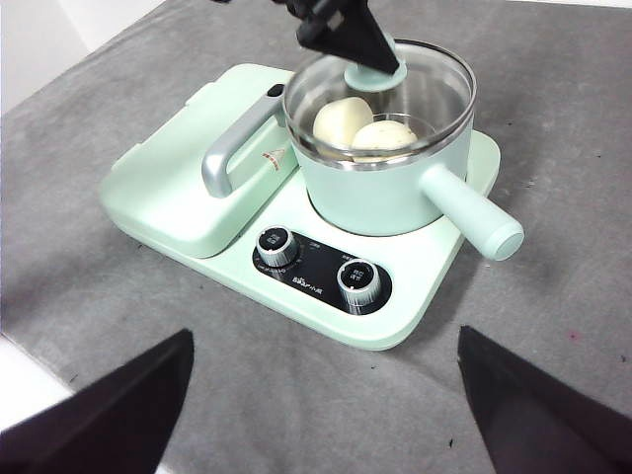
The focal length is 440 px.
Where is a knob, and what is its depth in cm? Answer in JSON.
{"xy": [277, 247], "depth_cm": 38.2}
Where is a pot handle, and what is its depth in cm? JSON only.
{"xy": [492, 231], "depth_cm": 29.4}
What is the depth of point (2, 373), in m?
0.44
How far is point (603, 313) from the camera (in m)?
0.37
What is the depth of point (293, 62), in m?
0.71
